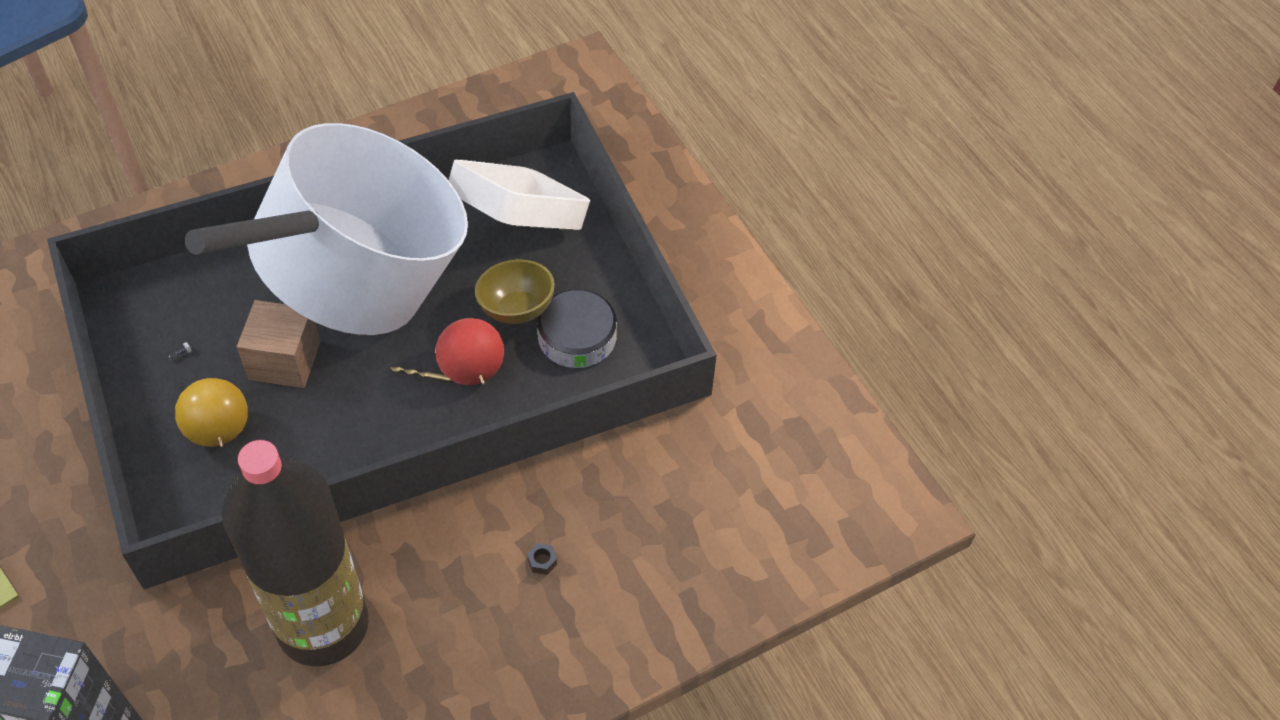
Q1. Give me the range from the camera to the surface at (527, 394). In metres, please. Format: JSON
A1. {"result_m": 1.49}

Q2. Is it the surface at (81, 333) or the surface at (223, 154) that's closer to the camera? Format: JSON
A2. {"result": "surface at (81, 333)"}

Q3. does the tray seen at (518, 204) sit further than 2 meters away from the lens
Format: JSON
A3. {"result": false}

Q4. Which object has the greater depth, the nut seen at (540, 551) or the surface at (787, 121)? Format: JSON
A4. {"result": "surface at (787, 121)"}

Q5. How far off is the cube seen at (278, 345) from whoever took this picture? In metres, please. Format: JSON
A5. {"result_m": 1.44}

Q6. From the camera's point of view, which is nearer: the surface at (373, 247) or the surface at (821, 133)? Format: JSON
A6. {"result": "surface at (373, 247)"}

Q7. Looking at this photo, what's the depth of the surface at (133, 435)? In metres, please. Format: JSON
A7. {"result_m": 1.44}

